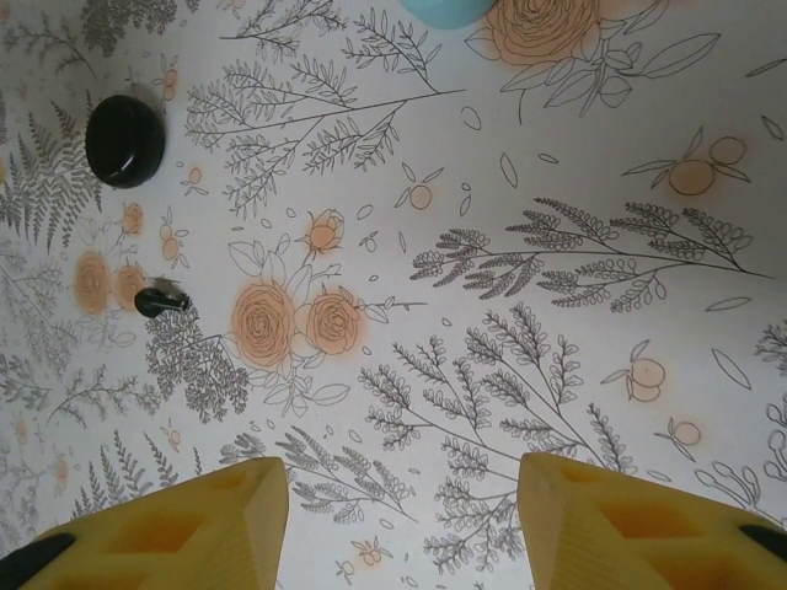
<question>In the camera's view, which direction should the gripper travel to reach the earbud near (161, 301), right or left?</question>
<answer>left</answer>
<question>A graduated filter darkens the photo progressively toward its bottom edge. Which of the flat black round disc or the earbud near (161, 301) gets darkened more?</question>
<answer>the earbud</answer>
<question>Which side of centre would the flat black round disc appear on in a copy of this photo wrongly mirrored left-to-right once, left or right?</question>
<answer>right</answer>
<question>Mirror this picture across its horizontal midline: is the flat black round disc now right or left of centre?</question>
<answer>left</answer>
